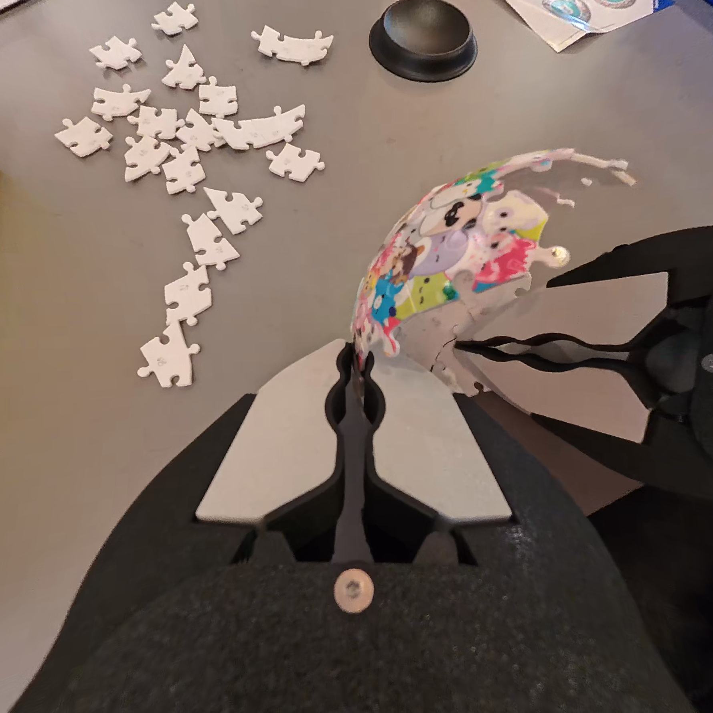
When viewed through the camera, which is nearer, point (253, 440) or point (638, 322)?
point (253, 440)

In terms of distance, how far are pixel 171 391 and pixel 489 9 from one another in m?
0.417

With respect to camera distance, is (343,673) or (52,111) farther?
(52,111)

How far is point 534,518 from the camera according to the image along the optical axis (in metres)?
0.062

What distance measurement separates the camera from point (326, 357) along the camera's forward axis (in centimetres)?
11.1

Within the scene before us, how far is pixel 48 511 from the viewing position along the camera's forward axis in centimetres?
16.0

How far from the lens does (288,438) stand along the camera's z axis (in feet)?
0.262

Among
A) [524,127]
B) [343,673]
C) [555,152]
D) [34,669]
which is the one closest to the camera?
[343,673]

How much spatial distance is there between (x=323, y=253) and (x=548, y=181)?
0.441 ft

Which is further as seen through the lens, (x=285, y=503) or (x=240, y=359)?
(x=240, y=359)

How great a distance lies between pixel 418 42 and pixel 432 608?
0.360 m

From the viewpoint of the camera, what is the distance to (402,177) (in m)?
0.236

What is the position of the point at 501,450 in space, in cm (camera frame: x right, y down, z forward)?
(3.4, 2.3, 7.6)

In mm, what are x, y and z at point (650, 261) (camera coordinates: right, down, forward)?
(108, -35, 119)

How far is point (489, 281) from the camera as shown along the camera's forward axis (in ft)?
0.264

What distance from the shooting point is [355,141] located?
0.804 ft

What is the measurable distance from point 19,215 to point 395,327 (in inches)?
10.67

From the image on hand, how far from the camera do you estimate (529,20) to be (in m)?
0.296

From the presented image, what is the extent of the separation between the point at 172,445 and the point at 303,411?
0.124 meters

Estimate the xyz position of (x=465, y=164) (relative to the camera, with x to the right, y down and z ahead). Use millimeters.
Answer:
(80, -141, 242)

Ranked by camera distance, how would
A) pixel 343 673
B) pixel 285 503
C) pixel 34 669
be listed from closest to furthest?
pixel 343 673
pixel 285 503
pixel 34 669

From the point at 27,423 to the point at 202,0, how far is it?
1.189 feet

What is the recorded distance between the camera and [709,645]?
0.180m
